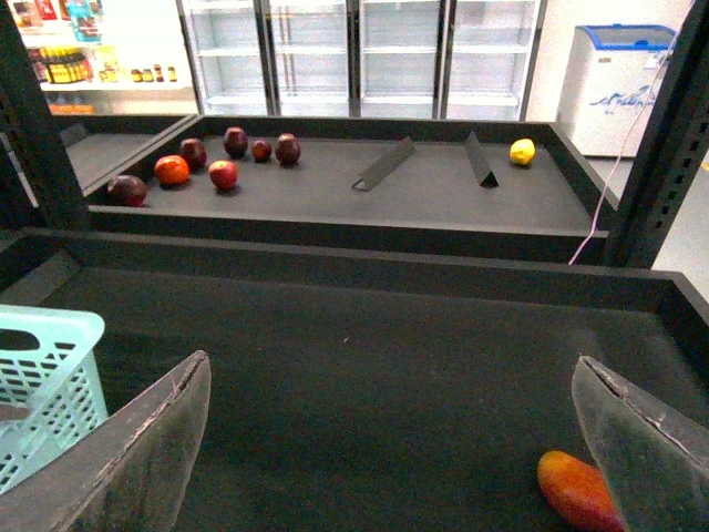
Input: Of the spot at pixel (528, 460) and the orange fruit @ (172, 169), which is a longer way from the camera?
Output: the orange fruit @ (172, 169)
Input: Estimate depth: the spot at pixel (645, 186).
Output: approx. 70.4 centimetres
Input: Is the spot at pixel (402, 150) at less than 61 centimetres from the camera?
Output: no
Input: Tell me whether the spot at pixel (650, 357) is closer to the camera than the spot at pixel (10, 302).
Output: yes
Input: How distant is the spot at pixel (402, 150) from the orange fruit @ (172, 169)?
Output: approx. 68.4 centimetres
Input: Guess how far the spot at pixel (55, 437) is from the lens.
Output: approx. 43.0 centimetres
